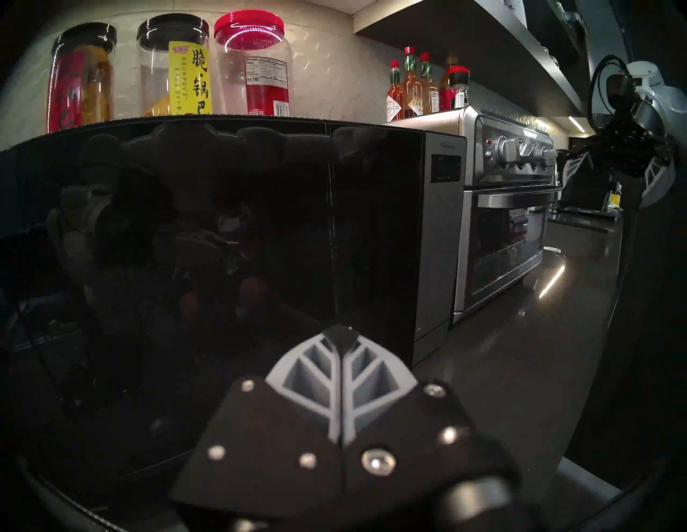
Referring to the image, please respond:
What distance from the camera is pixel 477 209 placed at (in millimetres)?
354

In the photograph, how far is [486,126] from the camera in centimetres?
32.9

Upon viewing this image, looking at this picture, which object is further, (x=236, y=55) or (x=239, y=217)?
(x=236, y=55)

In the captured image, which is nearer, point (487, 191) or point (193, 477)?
point (193, 477)

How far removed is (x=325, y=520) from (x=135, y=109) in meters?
0.579

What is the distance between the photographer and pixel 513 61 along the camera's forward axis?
66.0 cm

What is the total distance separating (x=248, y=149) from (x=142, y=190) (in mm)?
64

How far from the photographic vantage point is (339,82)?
23.45 inches

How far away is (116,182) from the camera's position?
0.117 meters

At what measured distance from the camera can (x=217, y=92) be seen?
1.243 feet

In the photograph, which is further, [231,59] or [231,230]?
[231,59]

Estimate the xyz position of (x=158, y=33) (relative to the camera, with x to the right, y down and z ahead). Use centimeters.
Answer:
(-22.2, -27.9, 23.7)

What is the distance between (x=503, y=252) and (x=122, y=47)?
76.9cm

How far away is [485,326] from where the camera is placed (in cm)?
44.9

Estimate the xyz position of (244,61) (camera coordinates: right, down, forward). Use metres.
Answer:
(-0.147, -0.310, 0.353)

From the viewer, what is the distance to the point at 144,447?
157 millimetres

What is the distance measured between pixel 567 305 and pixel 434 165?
484mm

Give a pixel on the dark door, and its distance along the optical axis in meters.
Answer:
(223, 242), 0.161 meters
